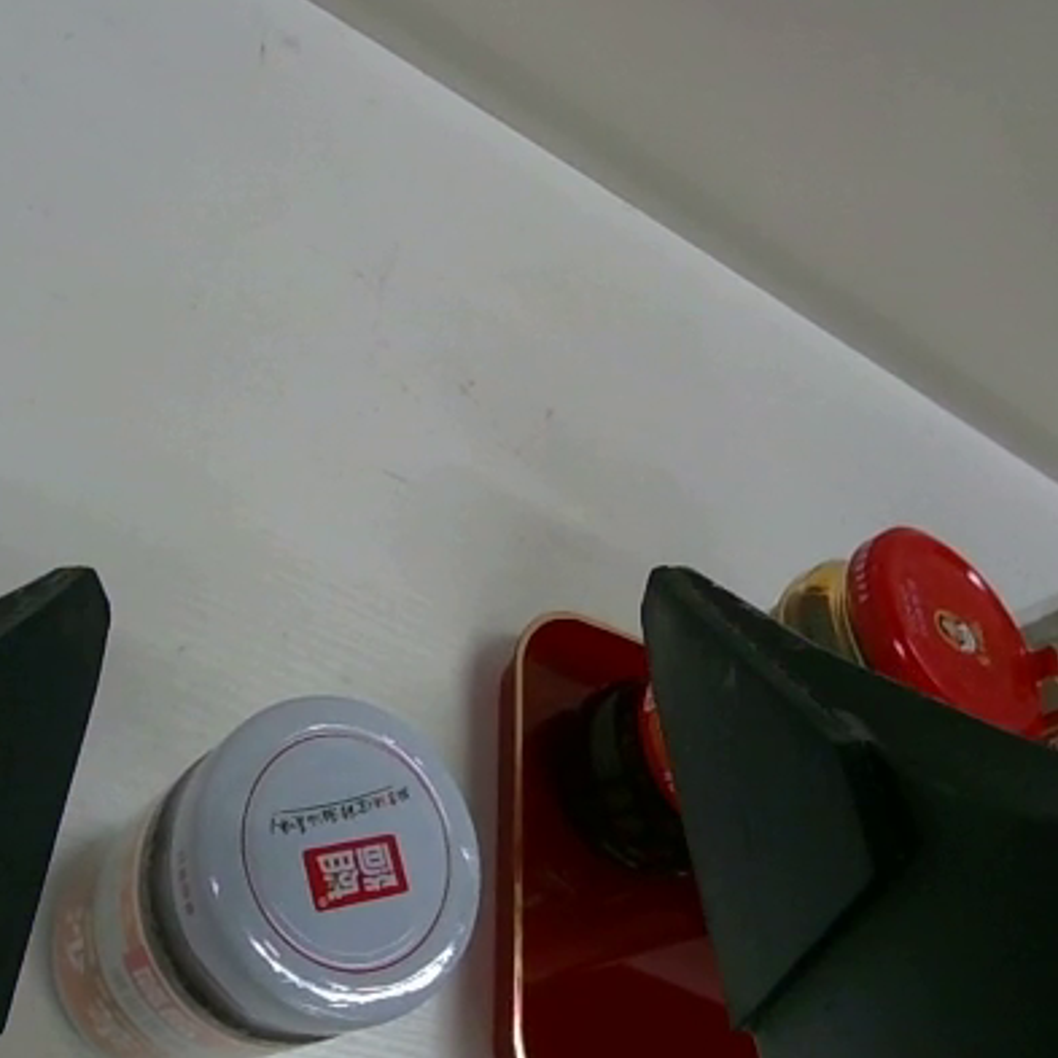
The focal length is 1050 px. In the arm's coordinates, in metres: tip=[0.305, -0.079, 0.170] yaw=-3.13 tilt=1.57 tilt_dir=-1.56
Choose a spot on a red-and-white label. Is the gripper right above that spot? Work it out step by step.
Red-and-white label: pixel (359, 870)
Spot straight below the gripper: (165, 776)
Offset right in the picture ≈ 0.036 m
Offset up in the picture ≈ -0.014 m
Picture right, in the arm's axes = (cos(yaw), sin(yaw)) = (cos(-3.13), sin(-3.13)) = (-1.000, -0.012)
Picture up, in the arm's axes = (-sin(yaw), cos(yaw)) = (0.012, -1.000)
Move = offset right × picture right + offset up × picture up = 0.036 × (-1.000, -0.012) + (-0.014) × (0.012, -1.000) = (-0.036, 0.014) m
Goal = tip + move = (0.305, -0.079) + (-0.036, 0.014) = (0.269, -0.065) m
Distance to move = √((-0.036)² + 0.014²) = 0.039 m
Lined up (within 0.02 m)? 0.039 ≥ 0.02, so no
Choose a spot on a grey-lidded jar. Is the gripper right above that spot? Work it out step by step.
Grey-lidded jar: pixel (289, 903)
Spot straight below the gripper: (165, 776)
Offset right in the picture ≈ 0.022 m
Offset up in the picture ≈ -0.022 m
Picture right, in the arm's axes = (cos(yaw), sin(yaw)) = (cos(-3.13), sin(-3.13)) = (-1.000, -0.012)
Picture up, in the arm's axes = (-sin(yaw), cos(yaw)) = (0.012, -1.000)
Move = offset right × picture right + offset up × picture up = 0.022 × (-1.000, -0.012) + (-0.022) × (0.012, -1.000) = (-0.022, 0.022) m
Goal = tip + move = (0.305, -0.079) + (-0.022, 0.022) = (0.283, -0.057) m
Distance to move = √((-0.022)² + 0.022²) = 0.031 m
Lined up (within 0.02 m)? 0.031 ≥ 0.02, so no
